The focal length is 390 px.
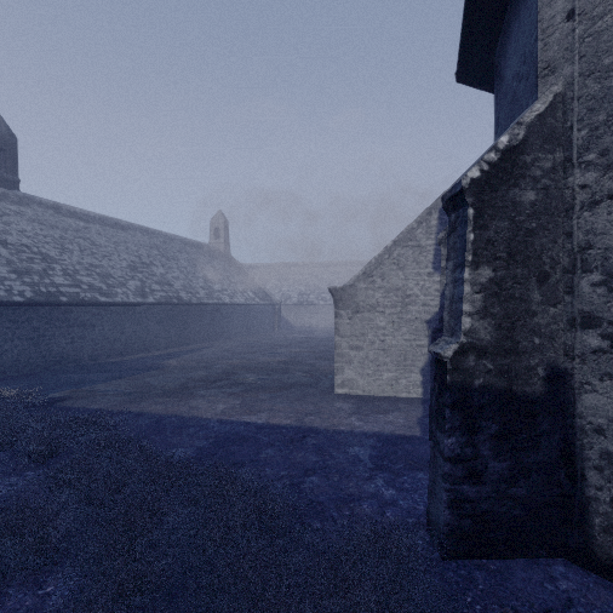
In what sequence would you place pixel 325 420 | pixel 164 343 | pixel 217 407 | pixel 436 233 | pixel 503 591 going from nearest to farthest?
pixel 503 591 < pixel 325 420 < pixel 217 407 < pixel 436 233 < pixel 164 343

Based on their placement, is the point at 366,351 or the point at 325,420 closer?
the point at 325,420

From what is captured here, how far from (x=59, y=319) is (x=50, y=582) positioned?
16003 millimetres

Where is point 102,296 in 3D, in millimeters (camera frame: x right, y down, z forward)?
(-10168, -516, 19670)

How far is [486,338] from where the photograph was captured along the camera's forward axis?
13.5 ft

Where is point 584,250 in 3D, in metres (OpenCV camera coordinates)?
(2.89, -0.58, 3.94)

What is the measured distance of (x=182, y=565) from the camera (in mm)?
4123

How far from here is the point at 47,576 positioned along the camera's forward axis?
3.99 m

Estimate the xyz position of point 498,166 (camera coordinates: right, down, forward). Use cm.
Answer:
(206, -150, 409)

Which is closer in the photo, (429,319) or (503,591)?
(503,591)

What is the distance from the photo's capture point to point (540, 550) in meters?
4.12

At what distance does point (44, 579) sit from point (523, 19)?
849cm

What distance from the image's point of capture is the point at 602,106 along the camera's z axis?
3.80 metres

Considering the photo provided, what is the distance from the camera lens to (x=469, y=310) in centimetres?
413

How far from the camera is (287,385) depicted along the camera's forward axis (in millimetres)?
13178

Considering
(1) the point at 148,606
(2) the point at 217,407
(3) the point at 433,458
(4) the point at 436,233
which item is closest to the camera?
(1) the point at 148,606

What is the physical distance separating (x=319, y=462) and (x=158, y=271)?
75.4 feet

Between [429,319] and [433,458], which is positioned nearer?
[433,458]

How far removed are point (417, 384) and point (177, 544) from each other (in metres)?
8.78

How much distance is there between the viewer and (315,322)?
49772mm

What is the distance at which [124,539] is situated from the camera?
4.17 metres

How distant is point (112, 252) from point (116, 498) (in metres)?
22.6

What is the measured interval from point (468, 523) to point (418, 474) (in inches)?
84.4
